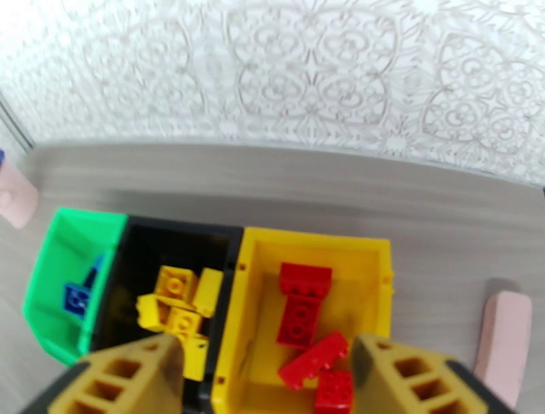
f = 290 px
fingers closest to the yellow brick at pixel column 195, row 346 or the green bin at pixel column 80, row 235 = The yellow brick
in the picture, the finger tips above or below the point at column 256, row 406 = Above
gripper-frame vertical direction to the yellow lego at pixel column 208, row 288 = Down
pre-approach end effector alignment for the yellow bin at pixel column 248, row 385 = 22 millimeters left, then 165 millimeters down
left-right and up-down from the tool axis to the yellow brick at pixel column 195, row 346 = 68 millimeters left, then 125 millimeters down
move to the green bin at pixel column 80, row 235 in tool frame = 246 millimeters left, then 83 millimeters down, then 196 millimeters forward
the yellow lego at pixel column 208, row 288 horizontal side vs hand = Left
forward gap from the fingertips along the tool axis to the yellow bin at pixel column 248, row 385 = 69 millimeters
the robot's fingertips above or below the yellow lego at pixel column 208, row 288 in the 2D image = Below
